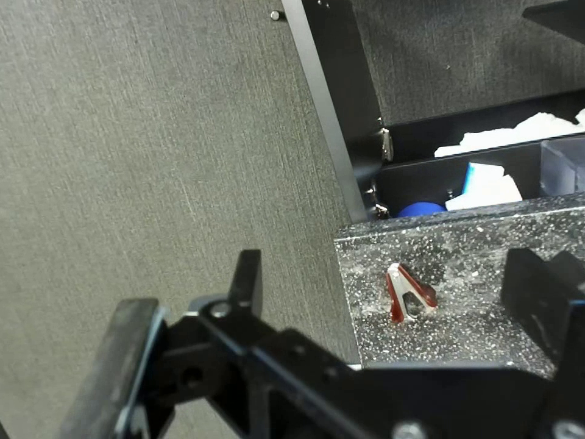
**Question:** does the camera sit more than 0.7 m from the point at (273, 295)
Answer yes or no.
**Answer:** Yes.

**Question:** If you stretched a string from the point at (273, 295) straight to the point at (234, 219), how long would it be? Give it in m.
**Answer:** 0.30

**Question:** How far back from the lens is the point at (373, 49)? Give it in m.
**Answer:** 1.17

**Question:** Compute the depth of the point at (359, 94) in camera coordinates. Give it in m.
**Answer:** 0.75

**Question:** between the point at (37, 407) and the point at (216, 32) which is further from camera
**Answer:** point at (37, 407)

